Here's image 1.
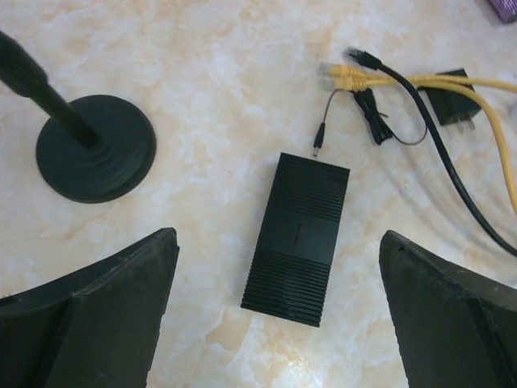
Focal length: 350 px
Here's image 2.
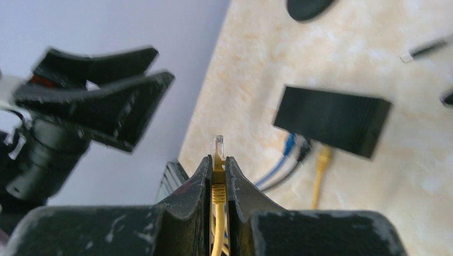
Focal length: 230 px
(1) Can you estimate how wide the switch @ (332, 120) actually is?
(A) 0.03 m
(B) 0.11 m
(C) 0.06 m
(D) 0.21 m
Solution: (C) 0.06 m
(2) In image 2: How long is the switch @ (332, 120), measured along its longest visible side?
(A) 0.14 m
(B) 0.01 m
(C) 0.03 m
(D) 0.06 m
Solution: (A) 0.14 m
